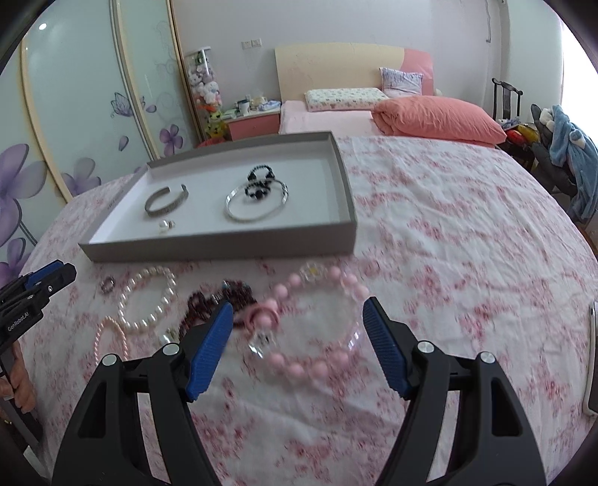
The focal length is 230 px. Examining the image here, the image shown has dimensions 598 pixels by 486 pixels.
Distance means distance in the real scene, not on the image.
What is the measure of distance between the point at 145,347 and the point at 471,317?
25.1cm

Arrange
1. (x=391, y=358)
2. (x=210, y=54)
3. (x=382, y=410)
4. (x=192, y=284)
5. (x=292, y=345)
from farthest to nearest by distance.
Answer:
(x=210, y=54)
(x=192, y=284)
(x=292, y=345)
(x=382, y=410)
(x=391, y=358)

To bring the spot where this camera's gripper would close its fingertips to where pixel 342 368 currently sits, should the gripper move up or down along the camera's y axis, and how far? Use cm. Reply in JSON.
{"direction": "down", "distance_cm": 4.0}

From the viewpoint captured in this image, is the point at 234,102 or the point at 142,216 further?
the point at 234,102

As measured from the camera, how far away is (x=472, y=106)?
2.772ft

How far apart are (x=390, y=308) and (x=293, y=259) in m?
0.086

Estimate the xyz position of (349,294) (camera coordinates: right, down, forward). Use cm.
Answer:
(3.6, 3.7, 15.9)

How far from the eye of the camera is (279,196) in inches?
9.95

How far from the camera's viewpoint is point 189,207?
0.263 metres

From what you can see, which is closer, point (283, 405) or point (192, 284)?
point (283, 405)

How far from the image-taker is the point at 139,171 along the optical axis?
0.318 metres

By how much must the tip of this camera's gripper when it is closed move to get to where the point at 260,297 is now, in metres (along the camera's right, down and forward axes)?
(-0.029, 0.004, 0.038)

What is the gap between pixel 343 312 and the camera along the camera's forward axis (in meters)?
0.151

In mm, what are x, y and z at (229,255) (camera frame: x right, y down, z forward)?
(-58, 11, 189)

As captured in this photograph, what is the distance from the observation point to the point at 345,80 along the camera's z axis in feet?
5.476

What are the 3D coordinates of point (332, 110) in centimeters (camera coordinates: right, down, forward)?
(25.4, -98.3, 149.5)

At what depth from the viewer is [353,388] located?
0.114 m

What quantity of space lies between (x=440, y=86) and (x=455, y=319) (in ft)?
8.715

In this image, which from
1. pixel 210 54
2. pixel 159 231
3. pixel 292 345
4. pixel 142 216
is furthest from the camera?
pixel 210 54

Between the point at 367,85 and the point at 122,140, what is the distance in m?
2.008

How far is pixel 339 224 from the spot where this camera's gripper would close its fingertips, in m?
0.065

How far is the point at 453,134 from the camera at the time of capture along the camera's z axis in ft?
2.778

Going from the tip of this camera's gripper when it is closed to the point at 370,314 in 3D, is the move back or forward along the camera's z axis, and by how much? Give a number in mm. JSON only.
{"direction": "back", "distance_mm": 25}

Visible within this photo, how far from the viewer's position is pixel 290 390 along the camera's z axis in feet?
0.385

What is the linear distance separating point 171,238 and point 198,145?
7.523 ft

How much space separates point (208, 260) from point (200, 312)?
55mm
